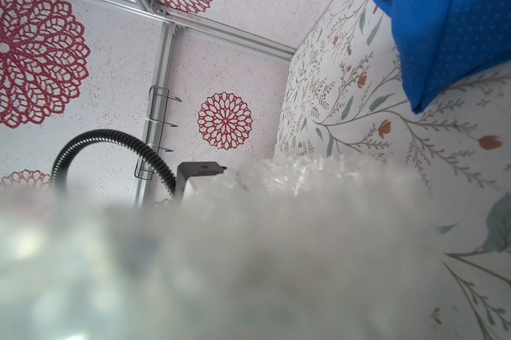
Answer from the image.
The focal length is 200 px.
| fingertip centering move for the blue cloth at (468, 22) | 0.10 m right, then 0.10 m up |
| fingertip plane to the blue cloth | 0.06 m |
